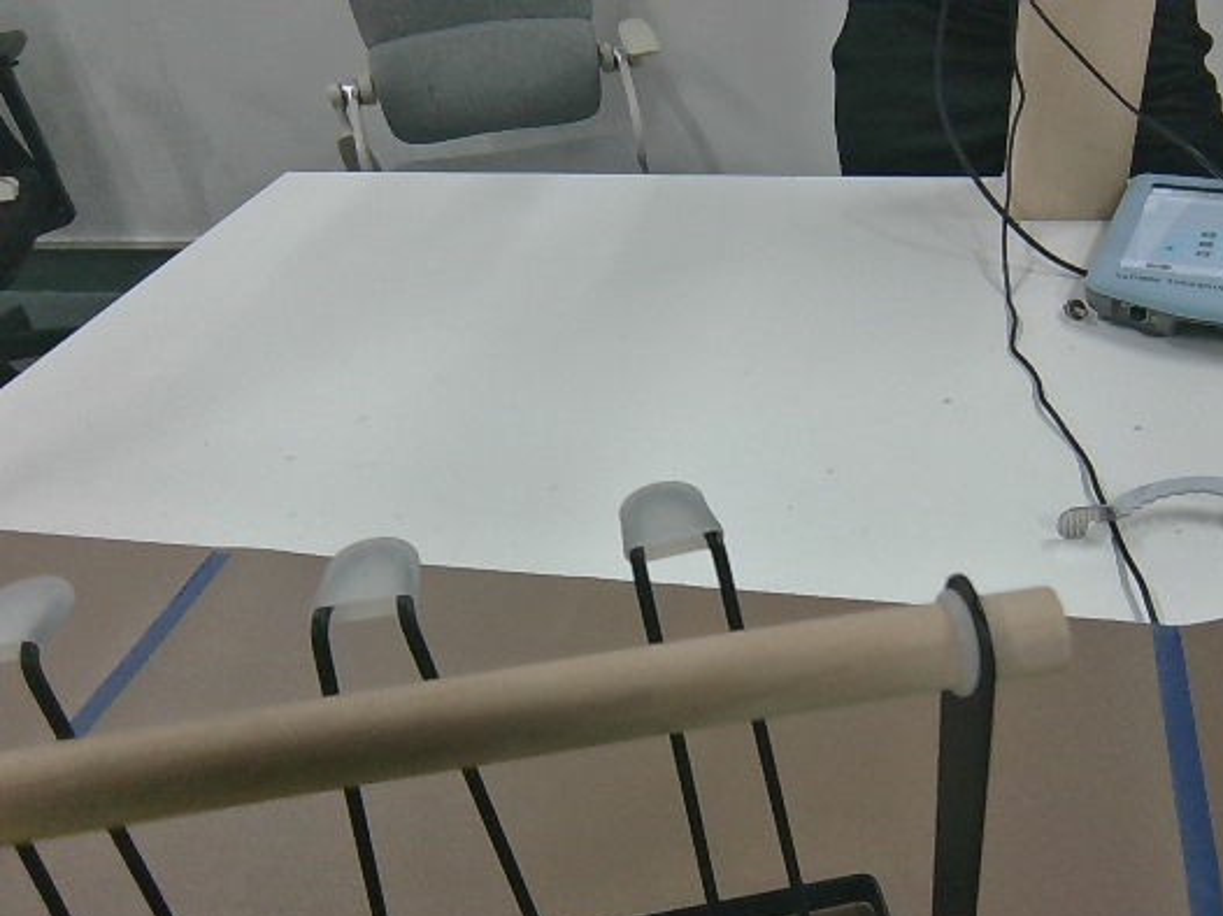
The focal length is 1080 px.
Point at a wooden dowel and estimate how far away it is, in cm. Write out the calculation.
Location: (887, 652)
Endpoints: (472, 676), (486, 760)
Apparent size = sqrt((486 - 472)^2 + (760 - 676)^2) = 85 px
Actual size ≈ 1.3 cm
Distance from the camera = focal length * actual size / apparent size = 1080 * 1.3 / 85 = 16.5 cm
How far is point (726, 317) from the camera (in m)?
0.841
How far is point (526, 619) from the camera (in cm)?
43.8
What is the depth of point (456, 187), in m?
1.089
